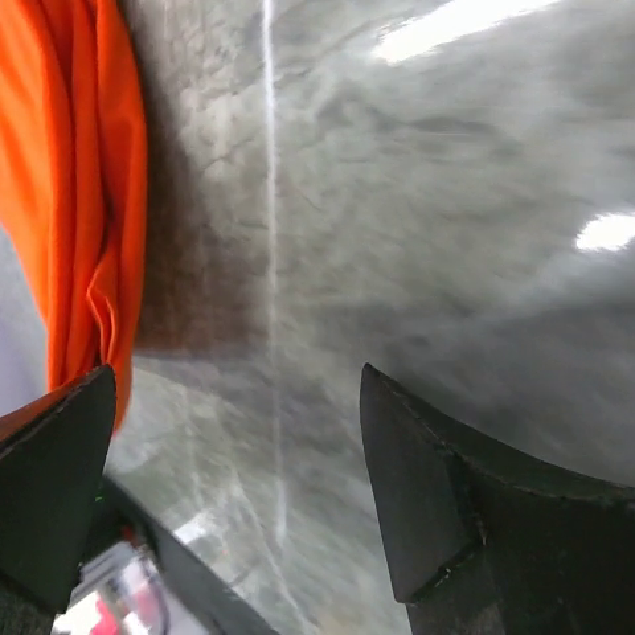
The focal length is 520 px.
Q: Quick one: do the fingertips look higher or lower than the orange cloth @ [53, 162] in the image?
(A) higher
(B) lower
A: B
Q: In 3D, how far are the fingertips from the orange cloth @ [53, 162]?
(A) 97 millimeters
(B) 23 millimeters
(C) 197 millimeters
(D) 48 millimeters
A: A
